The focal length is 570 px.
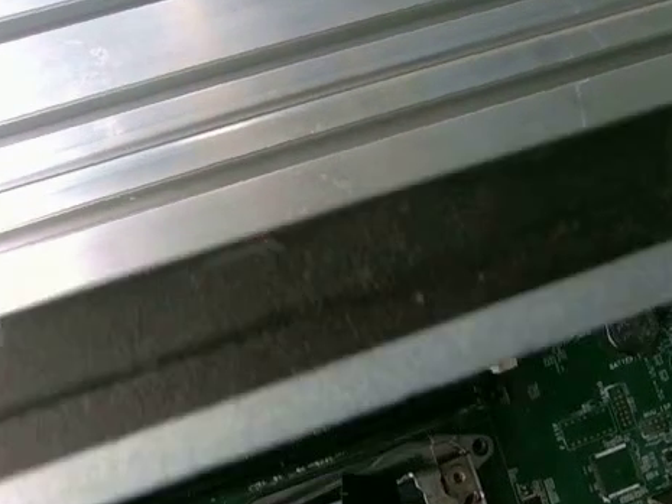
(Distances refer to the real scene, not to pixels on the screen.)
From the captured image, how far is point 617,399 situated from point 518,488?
0.163ft

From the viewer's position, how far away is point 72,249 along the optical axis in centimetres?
21.7

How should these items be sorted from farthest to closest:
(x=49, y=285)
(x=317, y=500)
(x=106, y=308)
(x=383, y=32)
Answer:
(x=383, y=32) > (x=49, y=285) > (x=317, y=500) > (x=106, y=308)

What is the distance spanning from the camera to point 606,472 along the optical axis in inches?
7.97

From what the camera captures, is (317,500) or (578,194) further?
(317,500)

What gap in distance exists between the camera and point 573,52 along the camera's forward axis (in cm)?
24.3

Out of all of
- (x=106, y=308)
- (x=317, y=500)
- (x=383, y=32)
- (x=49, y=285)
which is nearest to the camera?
(x=106, y=308)

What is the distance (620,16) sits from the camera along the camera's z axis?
0.25 meters

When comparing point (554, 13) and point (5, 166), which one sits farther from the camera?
point (554, 13)

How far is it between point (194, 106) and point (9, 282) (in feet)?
0.32

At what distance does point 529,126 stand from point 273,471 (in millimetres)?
169

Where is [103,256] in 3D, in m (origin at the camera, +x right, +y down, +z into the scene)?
(-0.089, 0.002, 0.218)

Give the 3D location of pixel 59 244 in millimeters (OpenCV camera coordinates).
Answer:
(-105, -3, 217)

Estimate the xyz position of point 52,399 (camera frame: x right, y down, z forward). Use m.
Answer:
(-0.024, 0.013, 0.048)

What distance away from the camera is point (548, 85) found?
0.24 meters

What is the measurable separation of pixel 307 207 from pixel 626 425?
0.476ft

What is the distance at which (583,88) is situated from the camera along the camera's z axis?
24.2cm

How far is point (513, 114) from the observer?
23.8 cm

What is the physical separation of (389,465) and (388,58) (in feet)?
0.52

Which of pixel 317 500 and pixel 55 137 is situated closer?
pixel 317 500

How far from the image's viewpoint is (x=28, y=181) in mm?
217

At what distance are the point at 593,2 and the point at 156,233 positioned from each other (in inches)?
8.15

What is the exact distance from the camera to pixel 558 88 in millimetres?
241
